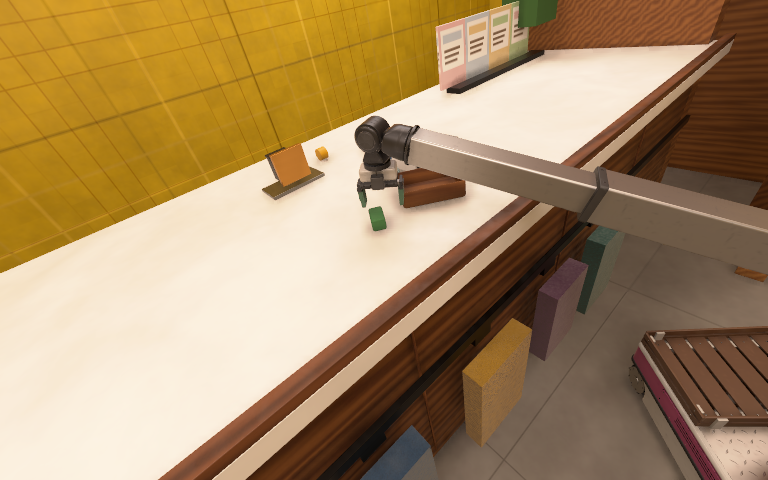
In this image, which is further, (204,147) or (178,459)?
(204,147)

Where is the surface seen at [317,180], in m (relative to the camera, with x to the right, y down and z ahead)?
(-0.257, -0.230, 1.225)

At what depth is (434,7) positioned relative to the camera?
3696 mm

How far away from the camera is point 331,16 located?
2.998 meters

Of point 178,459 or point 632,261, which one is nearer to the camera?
point 178,459

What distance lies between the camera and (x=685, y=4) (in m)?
1.676

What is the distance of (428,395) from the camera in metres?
1.046

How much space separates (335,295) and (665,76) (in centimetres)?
177.2

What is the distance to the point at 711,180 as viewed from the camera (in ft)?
7.859

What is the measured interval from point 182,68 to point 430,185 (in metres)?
2.488

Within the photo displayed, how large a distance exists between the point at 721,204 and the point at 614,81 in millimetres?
1237

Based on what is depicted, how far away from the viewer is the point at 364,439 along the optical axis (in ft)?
2.514

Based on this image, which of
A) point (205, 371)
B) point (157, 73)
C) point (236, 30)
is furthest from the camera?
point (236, 30)

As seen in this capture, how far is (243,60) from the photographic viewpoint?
8.778 ft

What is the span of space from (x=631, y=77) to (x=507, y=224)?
134.7cm

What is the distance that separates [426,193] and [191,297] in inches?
26.89

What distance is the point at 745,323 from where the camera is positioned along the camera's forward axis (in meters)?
1.513

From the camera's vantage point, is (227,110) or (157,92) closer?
(157,92)

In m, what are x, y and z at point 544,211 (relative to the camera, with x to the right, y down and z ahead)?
(0.451, -0.080, 0.890)

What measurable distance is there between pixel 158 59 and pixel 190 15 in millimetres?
406

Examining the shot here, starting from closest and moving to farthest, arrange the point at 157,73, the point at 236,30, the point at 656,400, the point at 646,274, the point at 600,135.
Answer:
the point at 600,135 < the point at 656,400 < the point at 646,274 < the point at 157,73 < the point at 236,30

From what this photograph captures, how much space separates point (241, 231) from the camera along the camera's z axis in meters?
1.021

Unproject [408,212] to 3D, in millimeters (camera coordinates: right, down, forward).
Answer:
(72, -81, 931)
